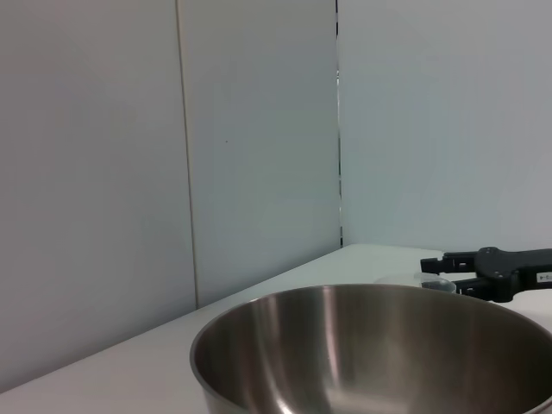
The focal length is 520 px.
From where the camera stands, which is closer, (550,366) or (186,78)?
(550,366)

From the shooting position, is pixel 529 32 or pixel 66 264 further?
pixel 529 32

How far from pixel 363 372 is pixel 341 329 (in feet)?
0.114

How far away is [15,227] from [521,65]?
706 millimetres

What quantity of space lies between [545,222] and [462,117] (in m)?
0.201

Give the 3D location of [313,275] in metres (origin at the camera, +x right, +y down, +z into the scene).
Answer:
(0.065, 0.099, 0.783)

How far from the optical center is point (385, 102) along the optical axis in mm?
900

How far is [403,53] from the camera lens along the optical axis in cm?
87.0

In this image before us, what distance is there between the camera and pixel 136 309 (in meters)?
0.594

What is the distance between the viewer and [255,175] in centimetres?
75.6

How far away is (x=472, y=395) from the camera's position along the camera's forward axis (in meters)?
0.349

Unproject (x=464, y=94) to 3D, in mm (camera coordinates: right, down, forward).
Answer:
(304, -180, 829)

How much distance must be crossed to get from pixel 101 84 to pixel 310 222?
0.446 meters

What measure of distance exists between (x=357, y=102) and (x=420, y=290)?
589mm

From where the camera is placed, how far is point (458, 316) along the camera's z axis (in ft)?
1.224

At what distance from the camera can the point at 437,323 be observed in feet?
1.255

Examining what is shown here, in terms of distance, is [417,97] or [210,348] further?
[417,97]

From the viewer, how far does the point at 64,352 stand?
52.5cm

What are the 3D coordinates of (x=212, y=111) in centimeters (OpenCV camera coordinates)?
(-7.4, -12.6, 67.6)

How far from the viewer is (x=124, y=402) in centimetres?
43.8

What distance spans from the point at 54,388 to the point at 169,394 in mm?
106

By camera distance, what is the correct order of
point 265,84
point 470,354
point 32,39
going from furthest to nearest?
1. point 265,84
2. point 32,39
3. point 470,354

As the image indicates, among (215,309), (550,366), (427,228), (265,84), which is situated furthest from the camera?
(427,228)
